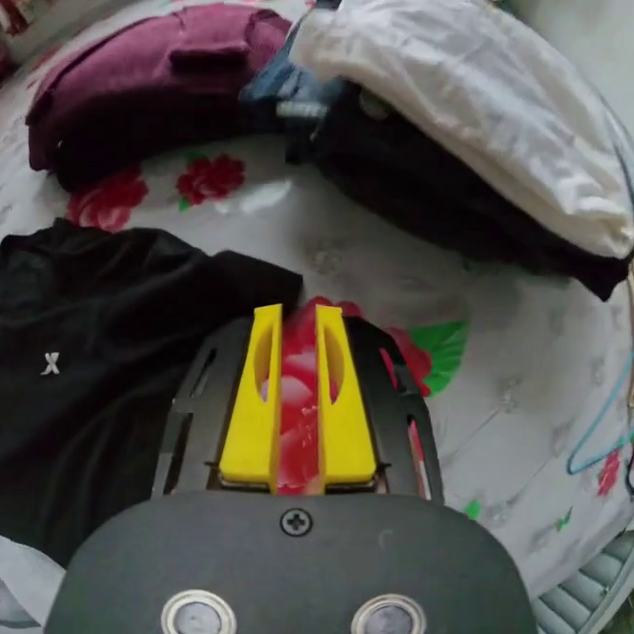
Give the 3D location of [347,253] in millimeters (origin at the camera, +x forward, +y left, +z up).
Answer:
(320, -38, 77)

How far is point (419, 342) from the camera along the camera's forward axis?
30.1cm

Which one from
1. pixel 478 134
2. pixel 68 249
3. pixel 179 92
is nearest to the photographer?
pixel 478 134

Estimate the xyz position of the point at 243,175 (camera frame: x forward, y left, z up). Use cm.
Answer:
(33.6, 9.8, 19.8)

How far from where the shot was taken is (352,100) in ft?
0.52

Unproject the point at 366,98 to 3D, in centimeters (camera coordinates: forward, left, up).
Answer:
(15.7, -4.1, 15.7)

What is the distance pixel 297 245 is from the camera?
31.9cm

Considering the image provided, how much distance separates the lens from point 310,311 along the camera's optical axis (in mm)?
301

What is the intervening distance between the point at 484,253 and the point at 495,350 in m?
0.12

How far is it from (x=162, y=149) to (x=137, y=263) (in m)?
0.20

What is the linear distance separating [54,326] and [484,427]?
591mm

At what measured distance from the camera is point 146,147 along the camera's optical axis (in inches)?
12.02

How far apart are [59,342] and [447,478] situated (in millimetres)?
534

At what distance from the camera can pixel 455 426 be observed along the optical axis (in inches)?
11.12

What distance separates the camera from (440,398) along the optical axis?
0.29 metres

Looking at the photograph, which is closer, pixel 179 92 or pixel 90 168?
pixel 179 92

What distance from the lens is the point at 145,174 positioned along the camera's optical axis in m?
0.33

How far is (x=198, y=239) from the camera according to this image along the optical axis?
1.030 ft

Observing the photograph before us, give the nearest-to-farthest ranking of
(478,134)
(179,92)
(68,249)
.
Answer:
(478,134)
(179,92)
(68,249)

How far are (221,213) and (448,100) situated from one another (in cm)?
28.6

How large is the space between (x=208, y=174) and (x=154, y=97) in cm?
13.5
